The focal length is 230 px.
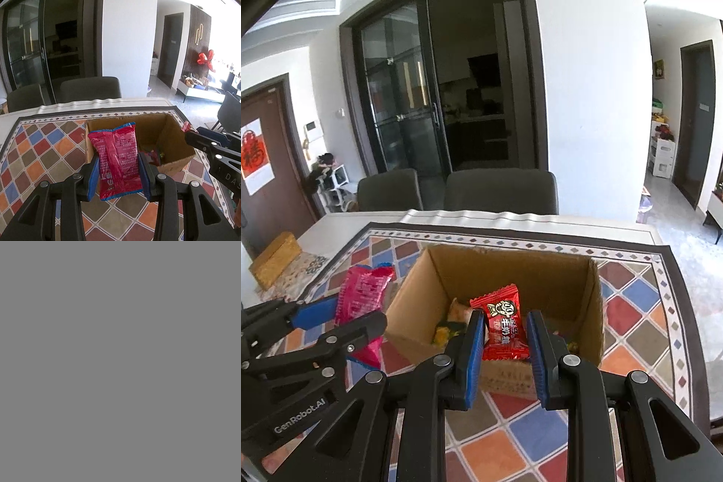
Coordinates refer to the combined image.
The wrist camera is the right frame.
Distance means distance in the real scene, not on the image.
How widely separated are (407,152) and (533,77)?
114.6 cm

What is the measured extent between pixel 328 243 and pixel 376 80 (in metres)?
1.473

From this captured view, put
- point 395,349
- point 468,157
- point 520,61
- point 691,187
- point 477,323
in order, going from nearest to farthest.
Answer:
point 477,323, point 395,349, point 520,61, point 691,187, point 468,157

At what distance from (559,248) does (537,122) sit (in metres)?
0.928

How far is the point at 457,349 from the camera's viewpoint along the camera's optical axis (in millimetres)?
85

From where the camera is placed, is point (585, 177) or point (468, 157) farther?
point (468, 157)

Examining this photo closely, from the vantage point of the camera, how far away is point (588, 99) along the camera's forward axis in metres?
0.946

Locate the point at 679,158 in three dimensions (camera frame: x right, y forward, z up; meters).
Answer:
(2.682, 2.134, 1.228)

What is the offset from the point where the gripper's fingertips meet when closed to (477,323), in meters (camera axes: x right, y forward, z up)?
(-0.017, -0.025, 0.007)

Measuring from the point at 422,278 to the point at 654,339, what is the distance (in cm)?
38.7

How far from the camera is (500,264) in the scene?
30.3 cm

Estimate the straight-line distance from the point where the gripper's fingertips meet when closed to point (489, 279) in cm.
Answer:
20.2

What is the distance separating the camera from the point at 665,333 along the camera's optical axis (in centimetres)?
27.4

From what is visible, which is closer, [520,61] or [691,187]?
[520,61]

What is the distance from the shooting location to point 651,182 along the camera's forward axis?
2.405 meters

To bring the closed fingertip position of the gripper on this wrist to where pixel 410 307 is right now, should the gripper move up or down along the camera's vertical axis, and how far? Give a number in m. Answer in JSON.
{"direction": "down", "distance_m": 0.041}

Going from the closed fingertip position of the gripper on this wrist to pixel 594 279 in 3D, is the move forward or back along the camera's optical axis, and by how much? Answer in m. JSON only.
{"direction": "forward", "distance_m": 0.111}

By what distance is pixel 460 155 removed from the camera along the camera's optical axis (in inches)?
136.63

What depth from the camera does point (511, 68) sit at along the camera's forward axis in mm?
1142

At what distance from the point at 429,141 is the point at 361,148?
2.146 ft

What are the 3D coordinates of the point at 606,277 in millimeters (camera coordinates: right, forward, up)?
(252, 410, -72)

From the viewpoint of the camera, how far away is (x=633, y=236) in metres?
0.502

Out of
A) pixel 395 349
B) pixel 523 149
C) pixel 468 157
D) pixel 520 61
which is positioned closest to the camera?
pixel 395 349

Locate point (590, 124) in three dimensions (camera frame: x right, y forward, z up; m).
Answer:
(0.564, 1.029, 0.646)

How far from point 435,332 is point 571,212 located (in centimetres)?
128.0

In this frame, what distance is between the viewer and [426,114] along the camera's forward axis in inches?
57.35
